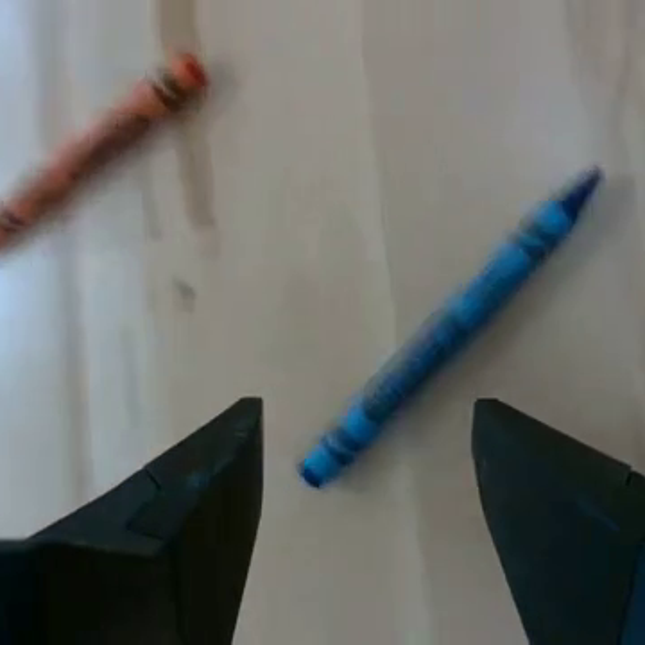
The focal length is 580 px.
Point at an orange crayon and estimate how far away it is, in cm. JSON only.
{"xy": [169, 88], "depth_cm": 15.6}
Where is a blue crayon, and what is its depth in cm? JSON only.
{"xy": [445, 334], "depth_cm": 12.8}
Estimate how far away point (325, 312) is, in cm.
14.2
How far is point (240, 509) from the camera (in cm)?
8.3
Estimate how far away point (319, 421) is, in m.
0.141
